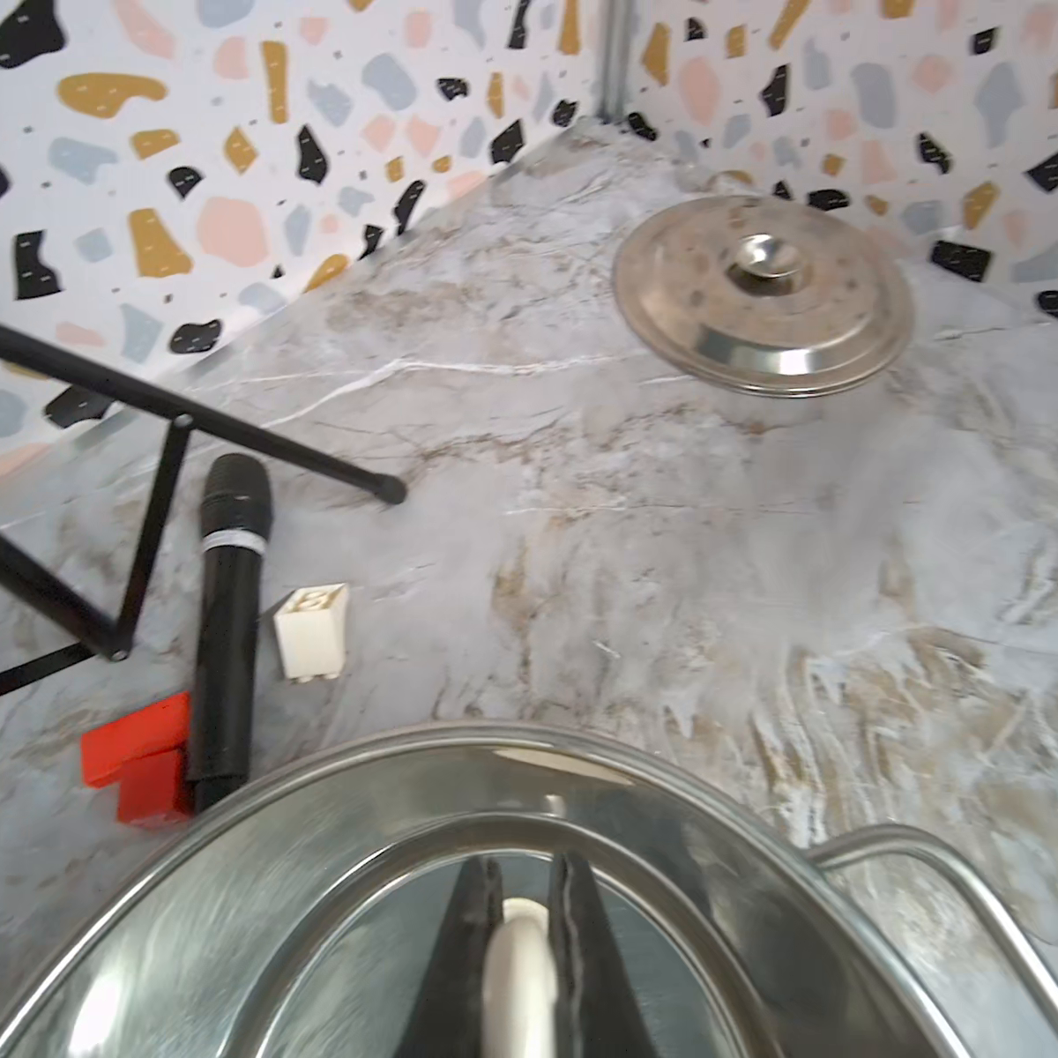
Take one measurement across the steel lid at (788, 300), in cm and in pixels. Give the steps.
True size ≈ 26.3 cm
Edge pixels: (615, 265), (912, 325)
Size in the image = √((912 - 615)² + (325 - 265)²) = 303 px
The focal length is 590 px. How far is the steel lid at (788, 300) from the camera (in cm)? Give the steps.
Depth = focal length · true size / size in the image = 590 · 26.3 / 303 = 51.2 cm
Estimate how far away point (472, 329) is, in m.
0.52
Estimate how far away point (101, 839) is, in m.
0.32
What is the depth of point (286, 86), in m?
0.46
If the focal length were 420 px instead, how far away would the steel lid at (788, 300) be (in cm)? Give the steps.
Depth = focal length · true size / size in the image = 420 · 26.3 / 303 = 36.5 cm
